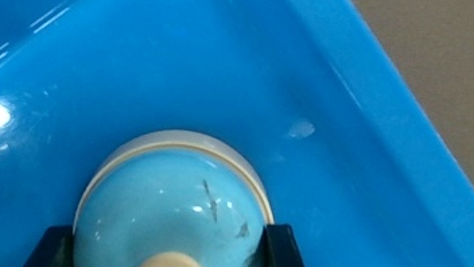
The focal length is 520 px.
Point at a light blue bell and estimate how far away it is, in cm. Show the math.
Position in the image: (164, 239)
Edges: (72, 226), (261, 255)
Size in pixels = √((261 − 72)² + (255 − 226)²) = 191 px
True size ≈ 5.3 cm
Depth = focal length × true size ÷ size in pixels = 520 × 5.3 ÷ 191 = 14.4 cm
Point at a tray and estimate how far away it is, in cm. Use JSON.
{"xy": [335, 2], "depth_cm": 14.0}
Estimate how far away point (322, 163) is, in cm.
17.4
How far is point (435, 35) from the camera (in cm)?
17.3
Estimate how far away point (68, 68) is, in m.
0.17
